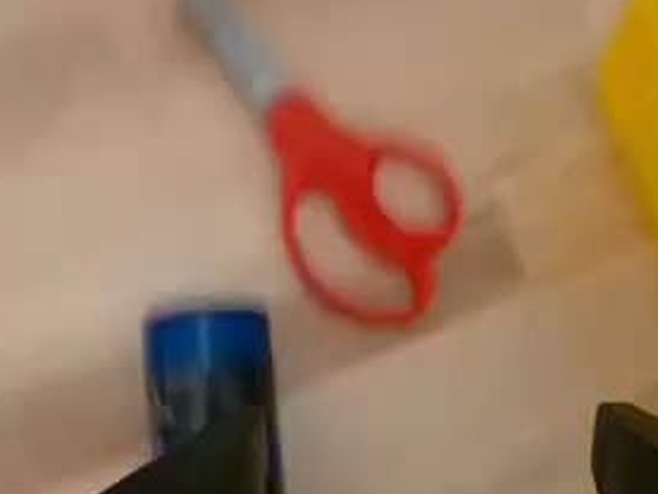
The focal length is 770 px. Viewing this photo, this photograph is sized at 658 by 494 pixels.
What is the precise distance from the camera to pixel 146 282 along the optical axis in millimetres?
225

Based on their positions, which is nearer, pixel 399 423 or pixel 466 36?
pixel 399 423

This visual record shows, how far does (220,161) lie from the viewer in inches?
9.34

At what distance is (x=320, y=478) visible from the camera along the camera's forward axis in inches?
8.65

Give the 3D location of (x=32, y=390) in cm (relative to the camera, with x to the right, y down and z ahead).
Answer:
(-8.1, 4.0, 21.4)

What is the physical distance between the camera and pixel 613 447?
95 millimetres

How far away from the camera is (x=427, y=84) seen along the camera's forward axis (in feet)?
0.835

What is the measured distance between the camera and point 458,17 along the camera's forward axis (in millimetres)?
262

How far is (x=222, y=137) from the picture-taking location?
0.784 ft

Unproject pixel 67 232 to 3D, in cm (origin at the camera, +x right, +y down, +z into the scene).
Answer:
(-7.4, -0.4, 22.5)

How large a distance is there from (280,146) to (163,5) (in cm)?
5.8

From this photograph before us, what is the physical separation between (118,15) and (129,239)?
0.229 feet

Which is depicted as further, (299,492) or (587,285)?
(587,285)

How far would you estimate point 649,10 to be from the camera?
21.0 cm

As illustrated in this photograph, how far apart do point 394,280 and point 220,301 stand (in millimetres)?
53

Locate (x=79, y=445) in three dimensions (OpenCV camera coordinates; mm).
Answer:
(-68, 55, 212)

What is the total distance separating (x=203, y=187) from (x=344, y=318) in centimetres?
5.7

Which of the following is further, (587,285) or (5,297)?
(587,285)

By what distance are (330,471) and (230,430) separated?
0.136 metres

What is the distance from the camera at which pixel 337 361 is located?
0.229 meters

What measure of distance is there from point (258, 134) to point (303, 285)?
0.159ft
